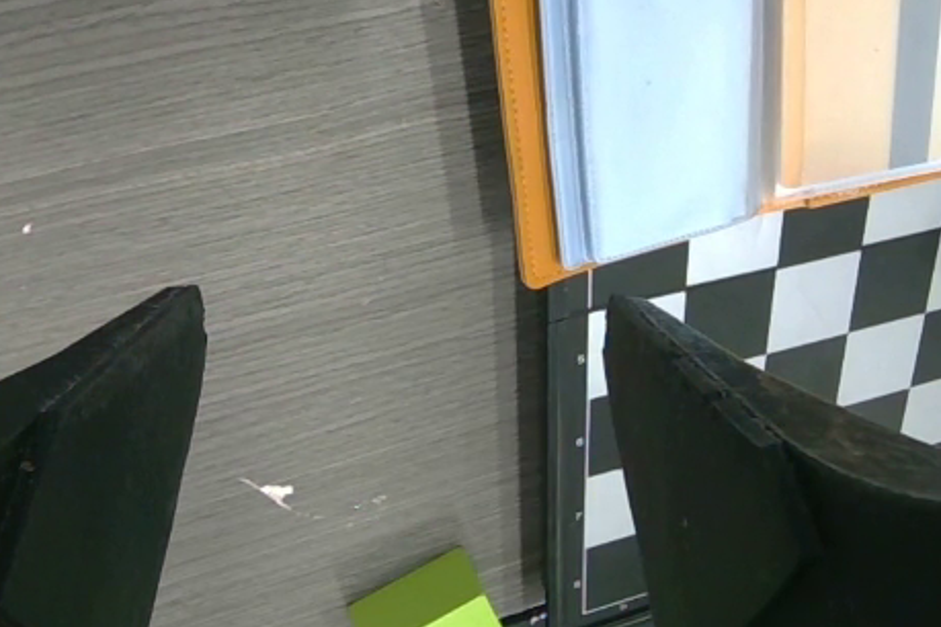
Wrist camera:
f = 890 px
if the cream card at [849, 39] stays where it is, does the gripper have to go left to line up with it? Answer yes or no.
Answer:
no
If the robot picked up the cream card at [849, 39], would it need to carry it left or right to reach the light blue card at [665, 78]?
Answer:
left
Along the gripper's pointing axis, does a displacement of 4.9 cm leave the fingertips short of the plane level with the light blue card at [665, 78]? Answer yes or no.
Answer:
yes
